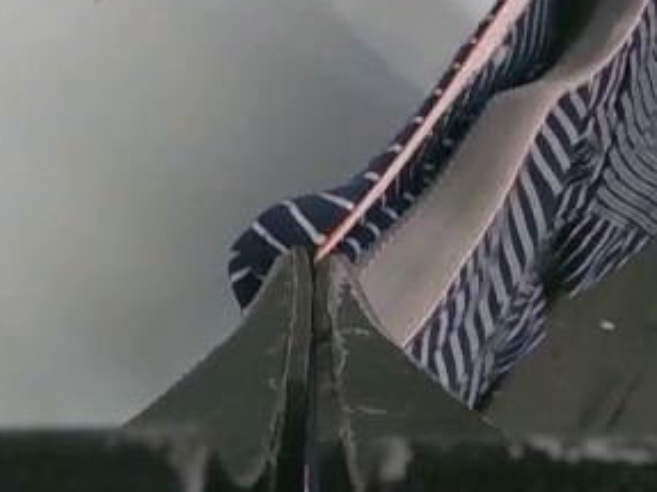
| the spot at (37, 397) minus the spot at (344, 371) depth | 0.320m |
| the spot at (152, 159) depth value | 0.442m |
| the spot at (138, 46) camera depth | 0.449m |
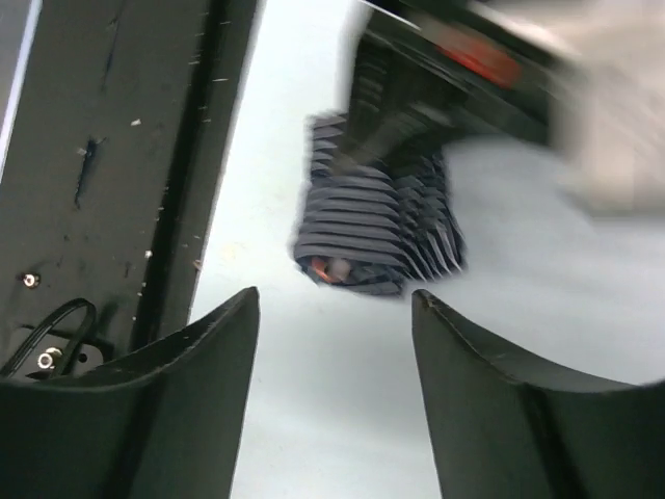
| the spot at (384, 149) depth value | 0.198m |
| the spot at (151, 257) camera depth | 0.272m |
